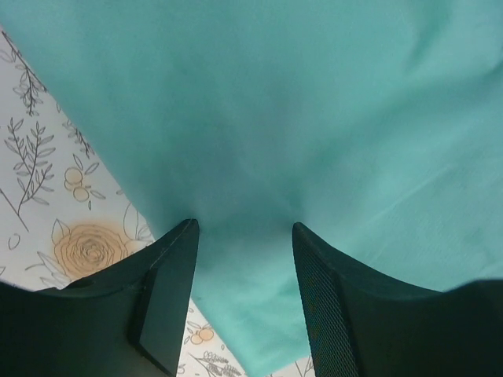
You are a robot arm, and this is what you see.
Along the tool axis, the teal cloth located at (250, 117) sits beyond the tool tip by 43 mm.
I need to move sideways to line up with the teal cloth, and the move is 4 mm to the right.
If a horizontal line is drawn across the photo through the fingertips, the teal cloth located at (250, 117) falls above it.
